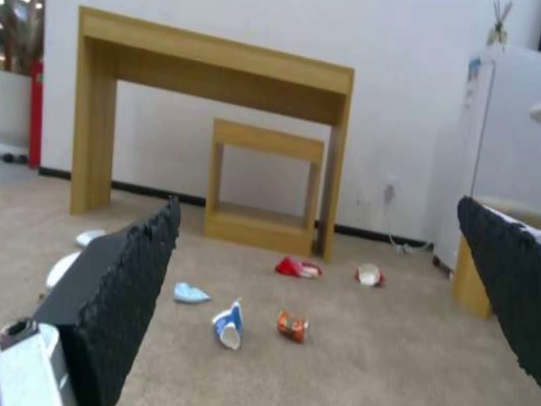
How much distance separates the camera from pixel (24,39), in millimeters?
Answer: 2556 mm from the camera.
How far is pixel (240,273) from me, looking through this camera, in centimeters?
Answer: Roughly 143.8 cm.
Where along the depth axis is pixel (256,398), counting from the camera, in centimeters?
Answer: Its depth is about 80.3 cm.
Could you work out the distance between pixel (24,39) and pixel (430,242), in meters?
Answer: approx 3.159 m
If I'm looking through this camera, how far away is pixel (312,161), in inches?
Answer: 68.7 in or so.
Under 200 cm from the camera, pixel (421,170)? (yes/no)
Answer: No
